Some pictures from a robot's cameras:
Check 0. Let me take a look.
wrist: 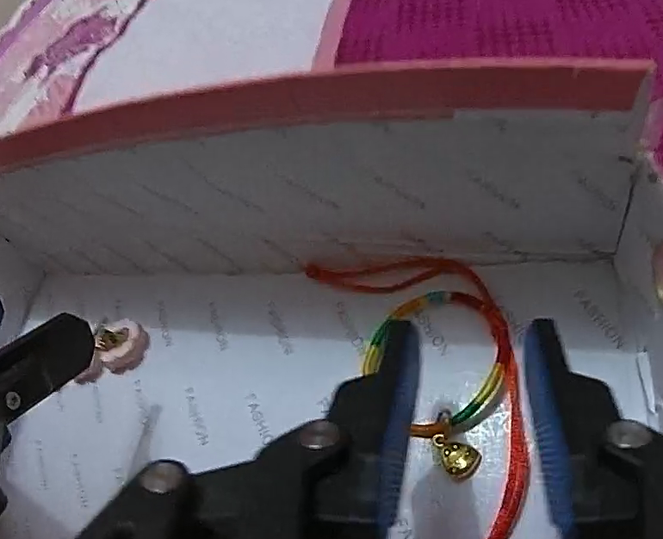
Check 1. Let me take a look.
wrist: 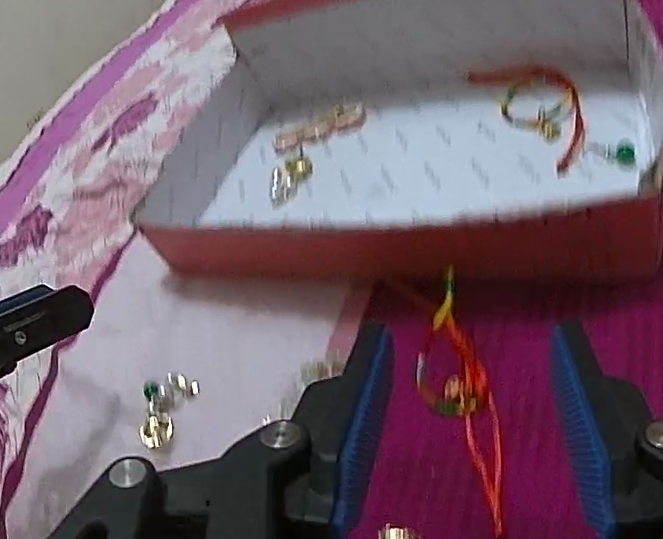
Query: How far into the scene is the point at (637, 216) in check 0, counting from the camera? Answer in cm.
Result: Around 11.5 centimetres
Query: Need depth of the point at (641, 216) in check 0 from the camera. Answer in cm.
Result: Around 11.3 centimetres
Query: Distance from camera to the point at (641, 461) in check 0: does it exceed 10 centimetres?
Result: Nope
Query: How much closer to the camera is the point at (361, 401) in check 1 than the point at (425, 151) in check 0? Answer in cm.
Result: 2.4 centimetres
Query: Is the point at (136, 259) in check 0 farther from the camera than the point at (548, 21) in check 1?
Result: Nope
